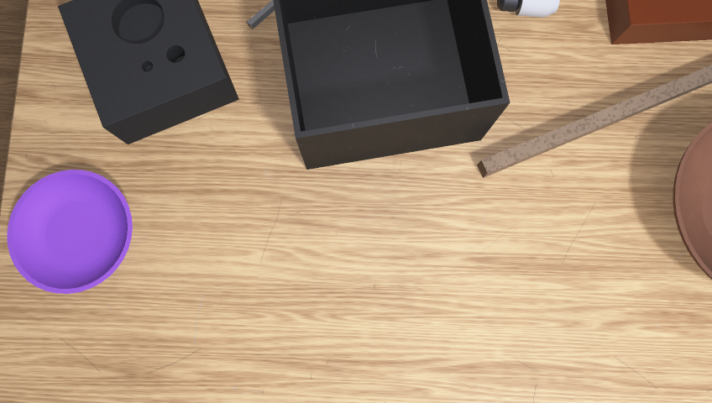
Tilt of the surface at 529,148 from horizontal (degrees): 0
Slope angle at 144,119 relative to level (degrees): 90
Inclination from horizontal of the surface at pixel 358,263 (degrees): 0
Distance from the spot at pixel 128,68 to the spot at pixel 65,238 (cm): 11.8
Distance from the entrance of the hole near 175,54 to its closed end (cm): 1.7
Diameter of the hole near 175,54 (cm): 1.1
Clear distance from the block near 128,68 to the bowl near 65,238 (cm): 2.6
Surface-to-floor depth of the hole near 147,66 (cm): 0.7
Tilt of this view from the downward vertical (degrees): 10
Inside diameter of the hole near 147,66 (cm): 0.7
